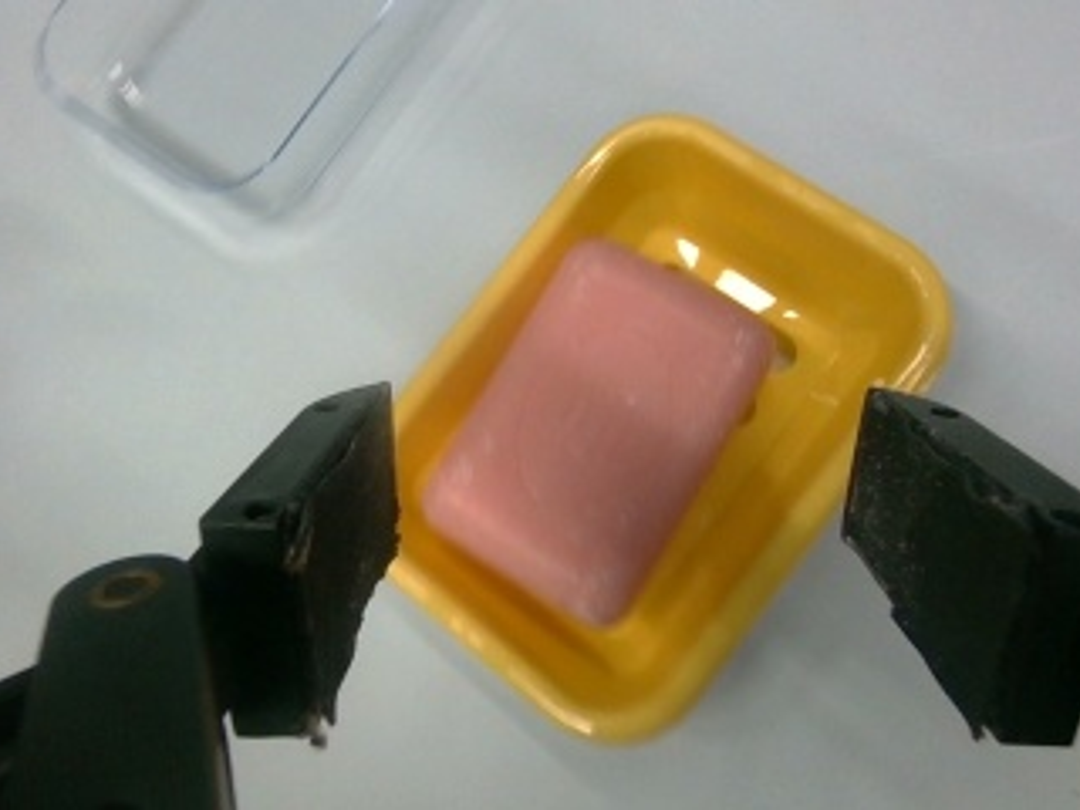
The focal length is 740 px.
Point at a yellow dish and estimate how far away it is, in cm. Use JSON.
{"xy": [862, 322], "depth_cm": 17.6}
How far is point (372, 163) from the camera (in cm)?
22.6
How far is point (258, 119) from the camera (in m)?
0.24
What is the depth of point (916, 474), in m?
0.09
